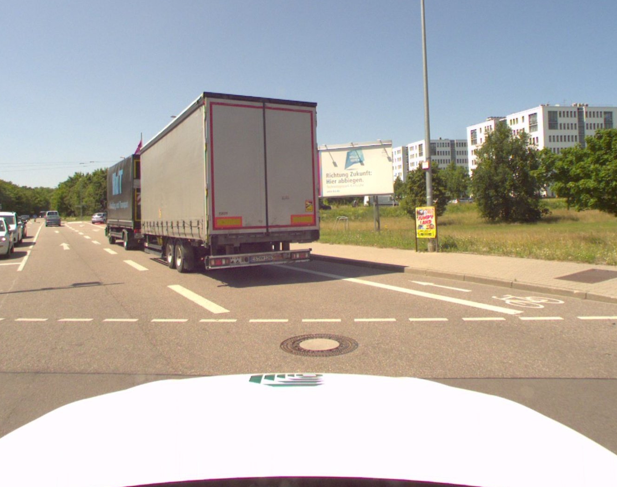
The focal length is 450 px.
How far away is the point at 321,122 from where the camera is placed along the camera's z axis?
948 centimetres

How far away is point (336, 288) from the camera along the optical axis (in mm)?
8602

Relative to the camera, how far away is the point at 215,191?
27.2ft

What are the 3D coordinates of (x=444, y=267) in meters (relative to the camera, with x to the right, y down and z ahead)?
(2.89, 0.48, 9.98)

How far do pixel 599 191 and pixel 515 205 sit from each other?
121ft

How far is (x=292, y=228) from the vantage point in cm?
910

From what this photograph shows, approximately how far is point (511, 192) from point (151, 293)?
56.9 metres

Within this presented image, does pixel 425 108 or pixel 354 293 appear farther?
pixel 425 108

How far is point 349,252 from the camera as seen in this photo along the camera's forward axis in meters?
14.1

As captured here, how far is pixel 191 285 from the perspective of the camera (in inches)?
361

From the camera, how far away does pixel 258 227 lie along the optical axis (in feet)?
28.6

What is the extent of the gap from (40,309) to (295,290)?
427 cm

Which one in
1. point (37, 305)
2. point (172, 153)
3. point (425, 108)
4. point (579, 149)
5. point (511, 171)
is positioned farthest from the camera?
point (511, 171)

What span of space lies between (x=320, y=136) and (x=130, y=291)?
4898 millimetres

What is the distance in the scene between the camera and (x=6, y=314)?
6789mm

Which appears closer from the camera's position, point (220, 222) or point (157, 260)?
point (220, 222)

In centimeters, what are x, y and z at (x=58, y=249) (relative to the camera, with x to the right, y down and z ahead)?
(-1140, 25, 1992)

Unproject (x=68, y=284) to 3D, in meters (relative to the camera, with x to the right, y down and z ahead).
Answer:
(-5.18, 0.88, 9.49)

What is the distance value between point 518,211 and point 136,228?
54.7m

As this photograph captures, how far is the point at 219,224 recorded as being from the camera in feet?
27.5

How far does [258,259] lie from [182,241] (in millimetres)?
2982

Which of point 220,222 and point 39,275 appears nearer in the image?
point 220,222

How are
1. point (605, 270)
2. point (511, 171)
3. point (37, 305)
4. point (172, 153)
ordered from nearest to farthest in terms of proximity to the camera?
1. point (37, 305)
2. point (605, 270)
3. point (172, 153)
4. point (511, 171)
